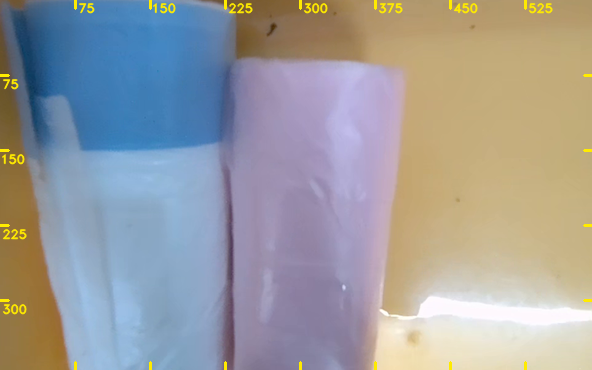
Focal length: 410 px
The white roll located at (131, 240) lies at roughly 9.1 centimetres from the camera.
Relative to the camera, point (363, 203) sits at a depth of 8.8 centimetres.
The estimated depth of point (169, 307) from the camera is 9.7 centimetres.
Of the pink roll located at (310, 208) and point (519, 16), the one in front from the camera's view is the pink roll located at (310, 208).
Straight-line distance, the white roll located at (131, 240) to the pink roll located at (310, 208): 3.9 centimetres.
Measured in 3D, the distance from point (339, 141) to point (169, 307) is 5.3 centimetres.
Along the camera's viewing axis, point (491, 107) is 11.6 centimetres out.
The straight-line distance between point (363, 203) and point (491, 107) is 5.5 centimetres.
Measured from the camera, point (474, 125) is 11.7 centimetres away.
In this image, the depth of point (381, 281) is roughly 11.1 centimetres.
